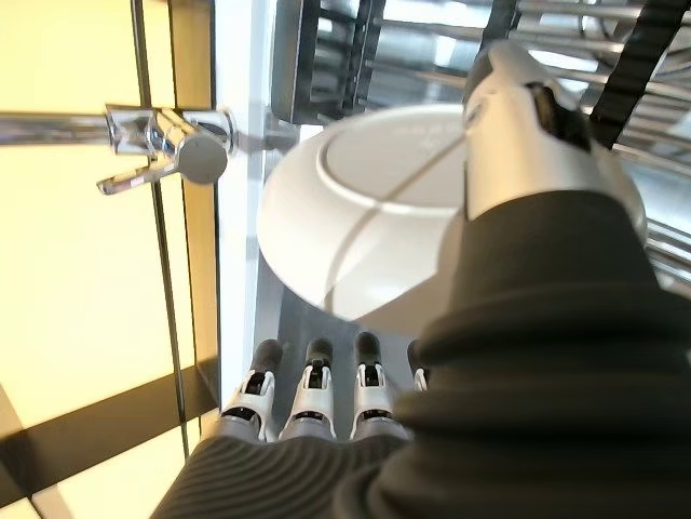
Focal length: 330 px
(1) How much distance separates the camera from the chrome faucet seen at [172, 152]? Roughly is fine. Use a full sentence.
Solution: From the viewpoint of this photo, the chrome faucet seen at [172, 152] is 24 cm away.
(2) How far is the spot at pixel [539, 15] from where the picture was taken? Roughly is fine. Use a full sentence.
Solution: The z-distance from the camera to the spot at pixel [539, 15] is 18 cm.
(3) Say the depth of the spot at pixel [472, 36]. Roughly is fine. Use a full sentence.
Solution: In camera coordinates, the spot at pixel [472, 36] has a depth of 22 cm.
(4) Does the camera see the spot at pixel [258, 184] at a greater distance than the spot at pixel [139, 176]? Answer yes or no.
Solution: yes
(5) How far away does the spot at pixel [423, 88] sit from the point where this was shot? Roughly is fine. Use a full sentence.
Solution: The distance from the camera to the spot at pixel [423, 88] is 25 cm.
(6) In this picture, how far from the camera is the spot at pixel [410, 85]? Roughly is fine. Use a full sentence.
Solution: The spot at pixel [410, 85] is at a depth of 26 cm.
